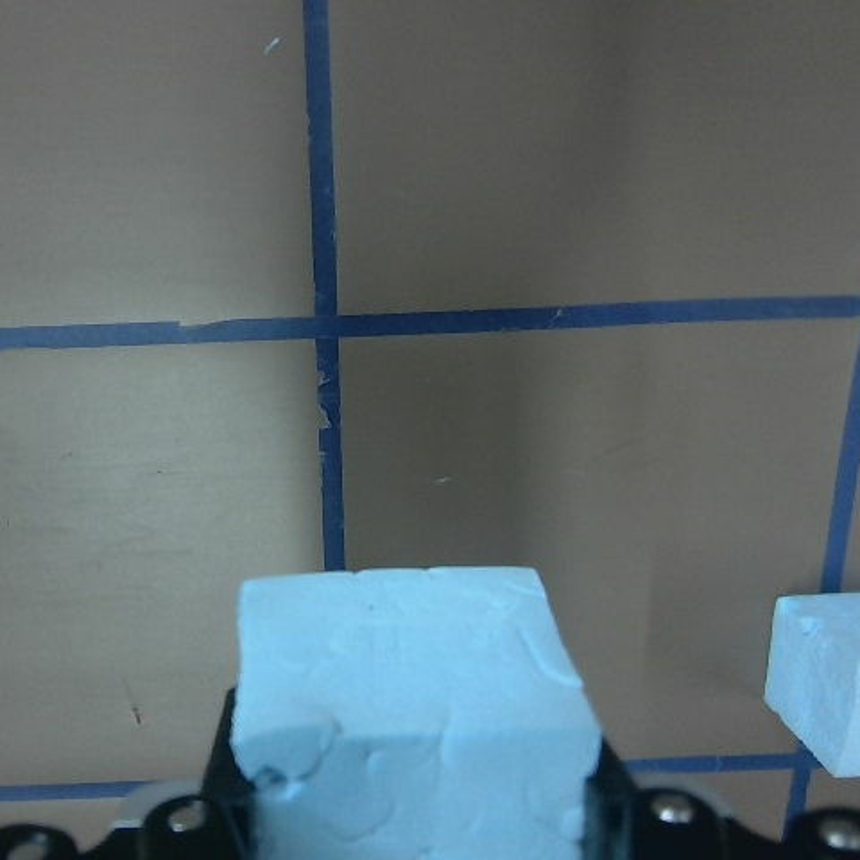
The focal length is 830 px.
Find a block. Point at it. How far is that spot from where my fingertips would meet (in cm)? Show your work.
Where the fingertips would meet: pixel (398, 731), depth ~ 16.0 cm
Block: pixel (414, 721), depth ~ 13.4 cm
Ahead = object depth - fingertip depth = 13.4 - 16.0 = -2.6 cm
Right of the fingertips ~ 0.1 cm
Down from the fingertips ~ -1.1 cm
Distance = sqrt(ahead**2 + right**2 + down**2) = sqrt((-2.6)**2 + 0.1**2 + (-1.1)**2) = 2.8 cm
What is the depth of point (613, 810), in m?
0.116
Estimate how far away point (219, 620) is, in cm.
40.2
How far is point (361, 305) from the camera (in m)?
0.359
